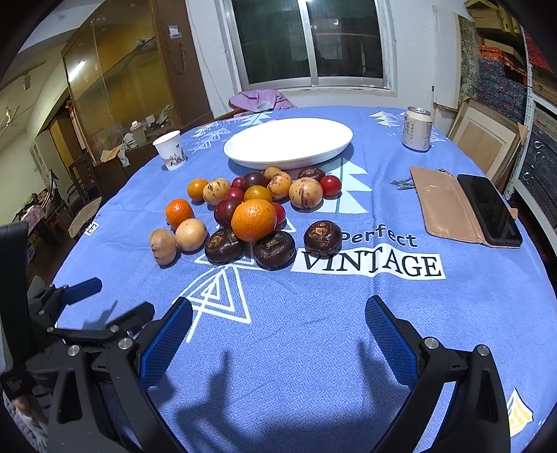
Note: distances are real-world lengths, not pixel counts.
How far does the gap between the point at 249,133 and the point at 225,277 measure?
0.380 m

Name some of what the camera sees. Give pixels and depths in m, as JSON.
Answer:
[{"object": "white oval platter", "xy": [289, 143], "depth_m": 0.431}, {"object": "blue tablecloth", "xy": [313, 331], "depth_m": 0.163}]

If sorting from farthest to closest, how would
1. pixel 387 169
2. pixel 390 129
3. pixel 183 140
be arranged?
pixel 183 140 > pixel 390 129 > pixel 387 169

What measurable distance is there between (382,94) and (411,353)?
5.348 feet

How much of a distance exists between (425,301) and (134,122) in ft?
5.345

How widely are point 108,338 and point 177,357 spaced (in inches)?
3.05

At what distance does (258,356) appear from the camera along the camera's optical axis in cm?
15.4

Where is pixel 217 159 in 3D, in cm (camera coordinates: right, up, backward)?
(-14.1, 17.7, -44.9)

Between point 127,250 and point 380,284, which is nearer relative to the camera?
point 380,284

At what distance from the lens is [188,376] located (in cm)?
14.3

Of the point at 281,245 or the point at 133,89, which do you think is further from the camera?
the point at 133,89

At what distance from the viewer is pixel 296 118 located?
0.478 m

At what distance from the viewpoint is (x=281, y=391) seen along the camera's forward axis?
0.430 ft

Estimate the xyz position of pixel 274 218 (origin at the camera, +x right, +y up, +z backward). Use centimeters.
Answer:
(-0.5, 1.9, -21.5)

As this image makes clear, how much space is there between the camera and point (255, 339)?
164mm

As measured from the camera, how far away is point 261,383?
0.138 meters

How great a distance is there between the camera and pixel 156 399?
0.411ft

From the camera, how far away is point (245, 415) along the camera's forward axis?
0.389 ft
